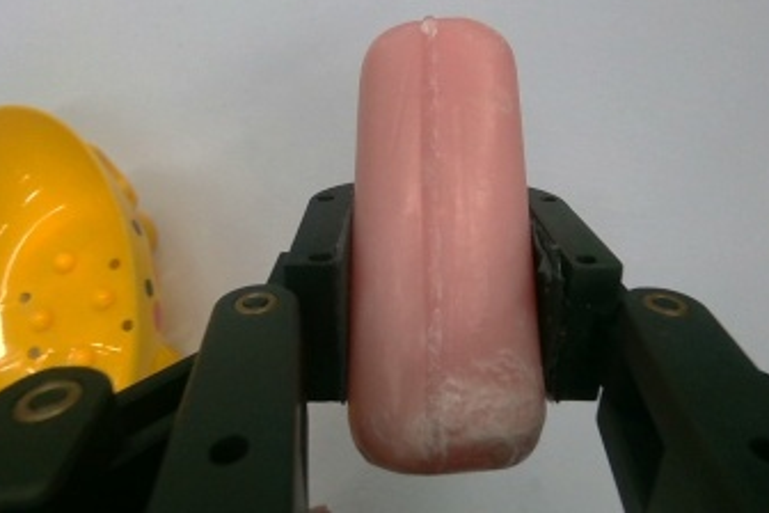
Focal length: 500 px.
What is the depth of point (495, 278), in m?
0.084
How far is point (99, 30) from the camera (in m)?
0.237
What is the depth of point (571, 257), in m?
0.080
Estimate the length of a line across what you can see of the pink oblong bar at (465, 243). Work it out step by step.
True size: about 3.2 cm
Edges: (352, 251), (530, 239)
Size in the image = sqrt((530 - 352)^2 + (251 - 239)^2) = 178 px
